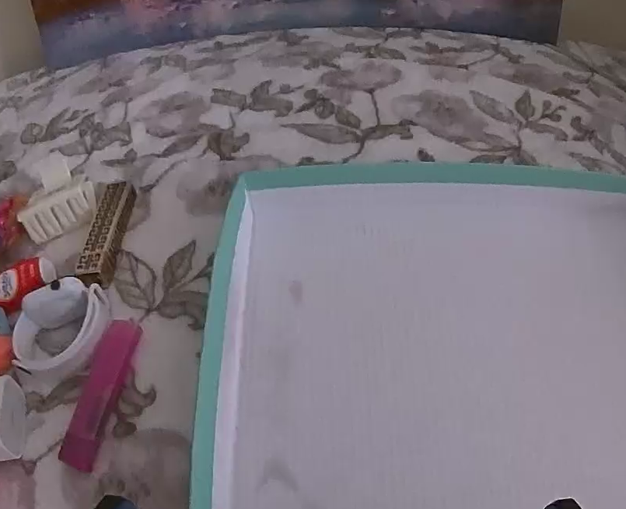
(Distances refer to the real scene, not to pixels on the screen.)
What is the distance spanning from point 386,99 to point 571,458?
29.3cm

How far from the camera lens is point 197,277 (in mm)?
264

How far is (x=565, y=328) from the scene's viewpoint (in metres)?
0.22

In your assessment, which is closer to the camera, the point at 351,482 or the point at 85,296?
the point at 351,482

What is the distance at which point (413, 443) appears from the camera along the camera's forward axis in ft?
0.62

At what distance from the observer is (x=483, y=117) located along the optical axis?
348 millimetres

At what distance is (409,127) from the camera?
34.0 cm

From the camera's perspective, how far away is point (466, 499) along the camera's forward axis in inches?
6.76

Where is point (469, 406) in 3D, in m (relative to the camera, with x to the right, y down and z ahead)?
(0.070, 0.066, 0.199)

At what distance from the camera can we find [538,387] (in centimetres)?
20.1

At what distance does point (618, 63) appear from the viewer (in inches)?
17.16

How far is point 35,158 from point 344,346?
13.21 inches

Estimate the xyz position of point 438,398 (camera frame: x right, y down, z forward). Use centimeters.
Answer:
(5.6, 6.4, 20.3)

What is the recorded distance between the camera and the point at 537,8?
0.43m

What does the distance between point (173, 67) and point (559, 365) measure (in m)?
0.43

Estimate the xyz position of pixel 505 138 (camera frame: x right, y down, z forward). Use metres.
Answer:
(0.139, -0.092, 0.330)

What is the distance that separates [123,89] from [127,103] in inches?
1.40

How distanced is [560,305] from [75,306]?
0.864ft

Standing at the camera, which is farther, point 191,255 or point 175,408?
point 191,255

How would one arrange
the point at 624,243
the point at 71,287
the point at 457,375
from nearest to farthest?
the point at 457,375, the point at 71,287, the point at 624,243

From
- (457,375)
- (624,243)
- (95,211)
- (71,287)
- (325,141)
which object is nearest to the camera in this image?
(457,375)

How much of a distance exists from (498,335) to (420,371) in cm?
4.6

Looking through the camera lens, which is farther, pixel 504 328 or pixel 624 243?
pixel 624 243
